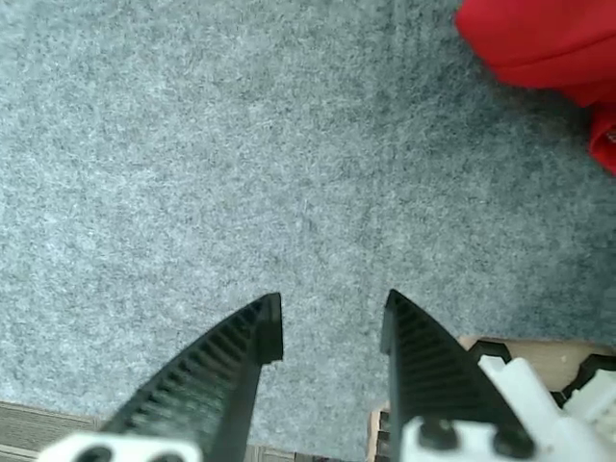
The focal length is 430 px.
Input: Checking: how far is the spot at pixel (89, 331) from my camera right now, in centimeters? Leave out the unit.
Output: 25.6
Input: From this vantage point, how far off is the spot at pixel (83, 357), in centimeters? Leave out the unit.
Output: 26.2
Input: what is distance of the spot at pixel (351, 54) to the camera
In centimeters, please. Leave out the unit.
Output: 19.5
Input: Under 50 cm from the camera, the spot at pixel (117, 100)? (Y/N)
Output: Y
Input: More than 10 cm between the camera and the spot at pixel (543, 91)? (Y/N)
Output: Y
